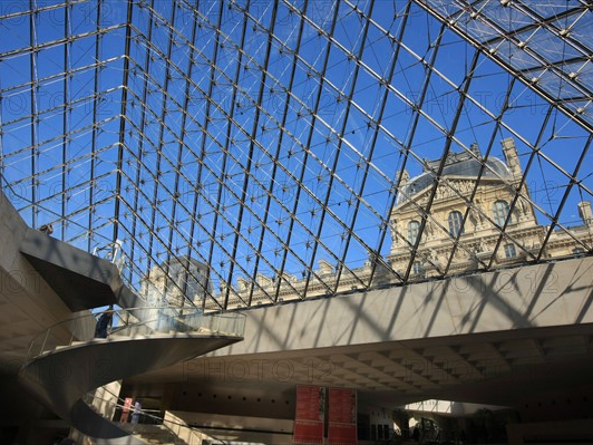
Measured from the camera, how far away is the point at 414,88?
1533 centimetres

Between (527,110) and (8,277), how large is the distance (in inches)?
634

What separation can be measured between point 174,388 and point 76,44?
1876 cm

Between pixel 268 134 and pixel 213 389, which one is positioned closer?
pixel 268 134

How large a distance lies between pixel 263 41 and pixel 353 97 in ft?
15.1

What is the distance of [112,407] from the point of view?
16.9m

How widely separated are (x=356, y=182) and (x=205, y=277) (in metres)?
11.4

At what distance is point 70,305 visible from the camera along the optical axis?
16101mm

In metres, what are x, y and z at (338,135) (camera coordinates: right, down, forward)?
(1.69, -3.52, 17.52)

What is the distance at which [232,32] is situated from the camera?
1891 centimetres

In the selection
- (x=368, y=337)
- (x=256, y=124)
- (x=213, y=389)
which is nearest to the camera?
(x=368, y=337)

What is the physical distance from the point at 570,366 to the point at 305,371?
35.3 feet

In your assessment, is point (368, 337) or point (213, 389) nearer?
point (368, 337)

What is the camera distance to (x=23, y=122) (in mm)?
18814

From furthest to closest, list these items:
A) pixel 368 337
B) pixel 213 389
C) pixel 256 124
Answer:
pixel 213 389
pixel 256 124
pixel 368 337

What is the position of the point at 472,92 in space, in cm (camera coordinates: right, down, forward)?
(557, -414, 1379)

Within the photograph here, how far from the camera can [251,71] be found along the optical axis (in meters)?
19.0

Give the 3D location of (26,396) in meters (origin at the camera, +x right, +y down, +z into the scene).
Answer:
(-15.84, 10.19, 25.20)

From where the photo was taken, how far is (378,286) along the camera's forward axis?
669 inches

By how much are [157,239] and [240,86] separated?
1185cm

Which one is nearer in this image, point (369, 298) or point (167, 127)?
point (369, 298)

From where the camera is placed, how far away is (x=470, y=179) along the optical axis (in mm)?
20509

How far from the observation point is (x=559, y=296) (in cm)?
1238
